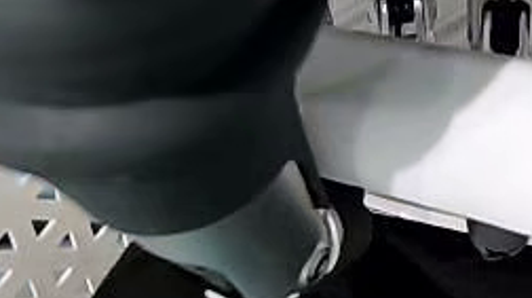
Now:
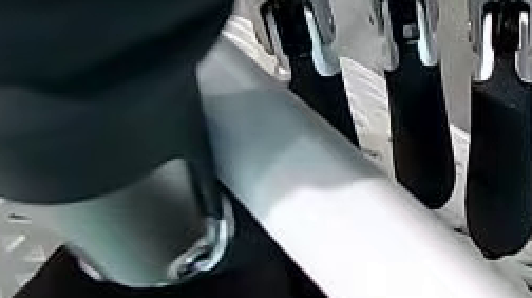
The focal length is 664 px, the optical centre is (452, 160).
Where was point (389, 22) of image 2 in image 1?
on the gripper
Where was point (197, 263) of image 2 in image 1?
on the gripper
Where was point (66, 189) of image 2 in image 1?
on the gripper
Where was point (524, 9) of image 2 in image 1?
on the gripper
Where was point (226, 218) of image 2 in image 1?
on the gripper
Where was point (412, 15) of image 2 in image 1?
on the gripper
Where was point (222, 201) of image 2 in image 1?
on the gripper
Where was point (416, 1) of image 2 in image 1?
on the gripper
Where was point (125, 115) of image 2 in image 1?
on the gripper
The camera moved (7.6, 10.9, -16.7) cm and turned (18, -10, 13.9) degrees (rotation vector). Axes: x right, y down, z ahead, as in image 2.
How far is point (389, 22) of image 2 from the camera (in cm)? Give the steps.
In image 1: it moves with the camera, so can't triangulate
Estimated depth ≈ 14.9 cm
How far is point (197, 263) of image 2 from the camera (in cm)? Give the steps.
In image 1: it moves with the camera, so can't triangulate
Estimated depth ≈ 10.2 cm
